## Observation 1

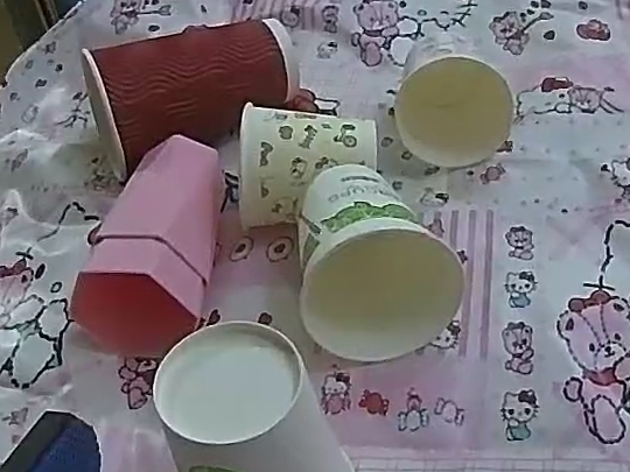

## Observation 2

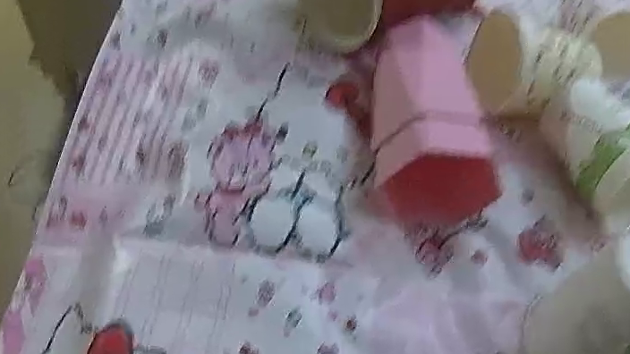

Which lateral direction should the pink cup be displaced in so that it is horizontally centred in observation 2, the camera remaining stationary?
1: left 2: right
1
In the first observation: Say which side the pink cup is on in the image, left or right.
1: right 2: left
2
